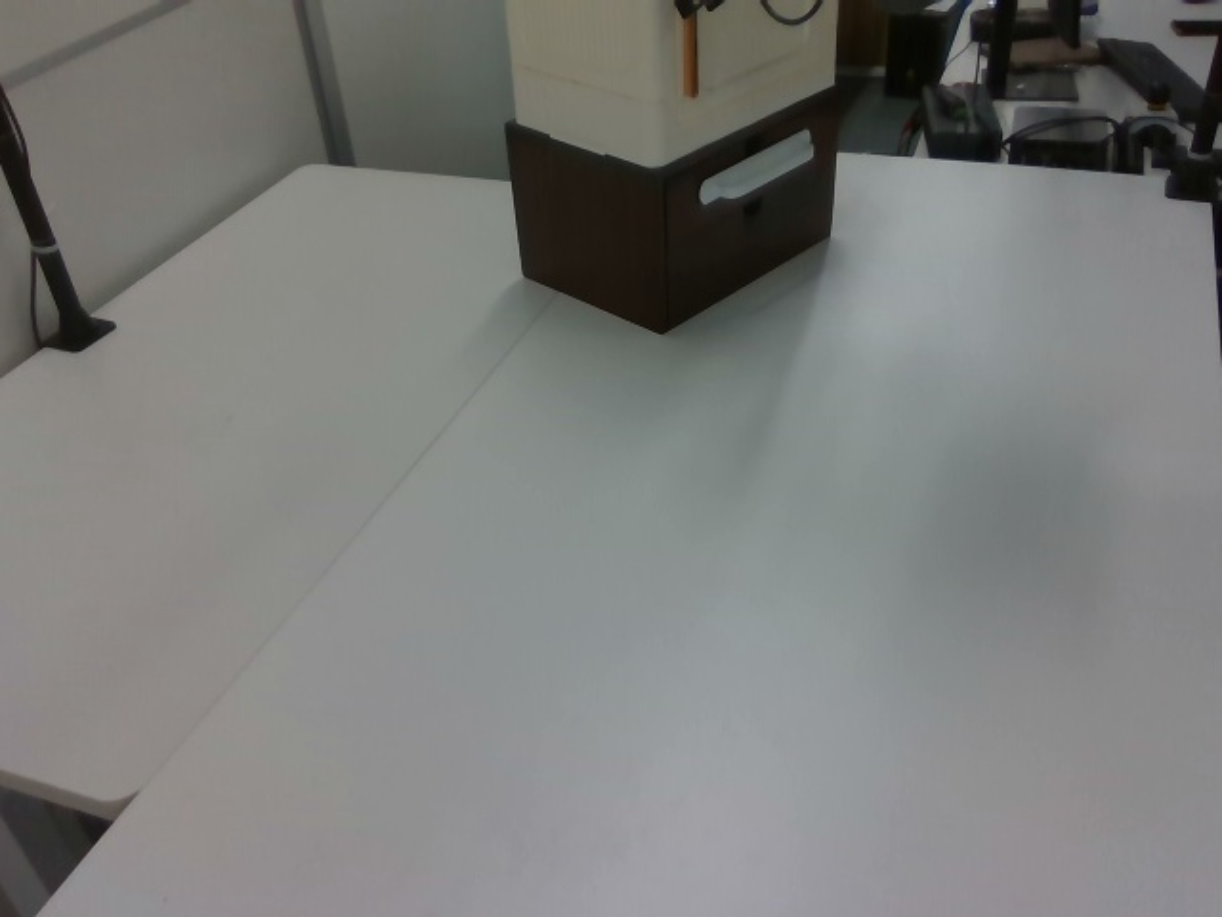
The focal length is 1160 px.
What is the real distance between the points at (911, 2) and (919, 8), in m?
0.009
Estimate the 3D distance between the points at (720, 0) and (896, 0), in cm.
30.2
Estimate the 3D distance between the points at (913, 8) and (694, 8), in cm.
28.8
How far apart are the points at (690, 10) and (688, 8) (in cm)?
0.8
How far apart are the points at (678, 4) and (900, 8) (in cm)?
28.7
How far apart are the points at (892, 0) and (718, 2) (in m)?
0.30
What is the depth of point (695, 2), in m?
1.17
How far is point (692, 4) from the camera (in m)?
1.18
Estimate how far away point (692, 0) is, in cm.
117.5
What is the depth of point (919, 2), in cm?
95.8
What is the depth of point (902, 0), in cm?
96.0
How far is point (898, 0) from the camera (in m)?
0.96
